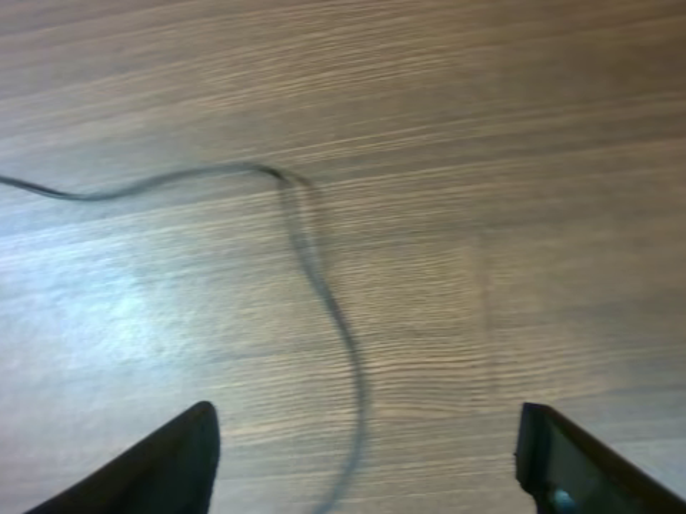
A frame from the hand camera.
* **the spot at pixel <639, 480> vs the spot at pixel <110, 244> nearer camera:** the spot at pixel <639, 480>
* **the spot at pixel <16, 93> → the spot at pixel <678, 77> length:** 41.9 centimeters
* **real distance the spot at pixel <110, 244> to the spot at pixel <639, 480>:** 31.0 centimeters
* **d(the spot at pixel <560, 80>, the spot at pixel <217, 277>):** 24.1 centimeters
* **sensor-to-spot at pixel <678, 77> distance:** 25.9 centimeters
* **depth reading for the spot at pixel <580, 150>:** 26.5 centimeters
* **the spot at pixel <560, 80> vs the spot at pixel <16, 93> nearer camera:** the spot at pixel <560, 80>
